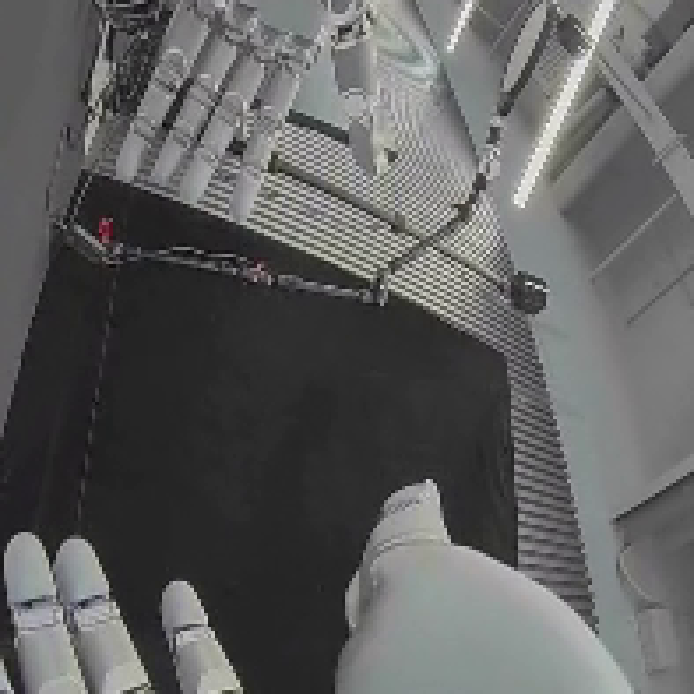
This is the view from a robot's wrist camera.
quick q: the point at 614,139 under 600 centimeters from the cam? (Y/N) Y
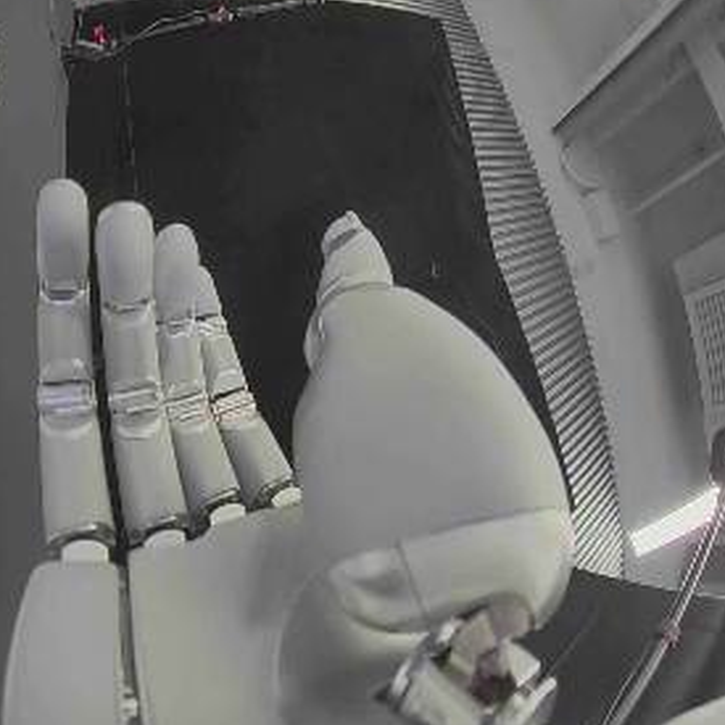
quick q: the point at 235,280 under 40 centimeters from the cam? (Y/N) N
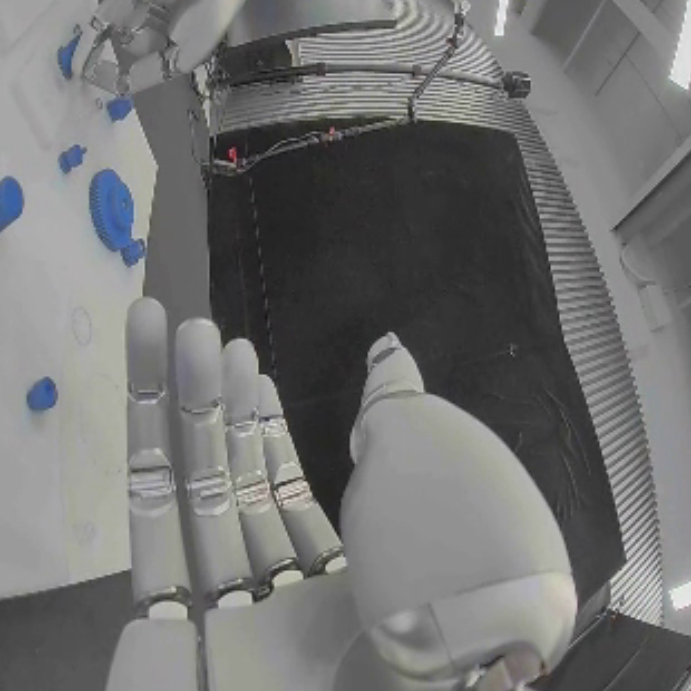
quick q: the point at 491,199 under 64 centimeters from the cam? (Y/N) N
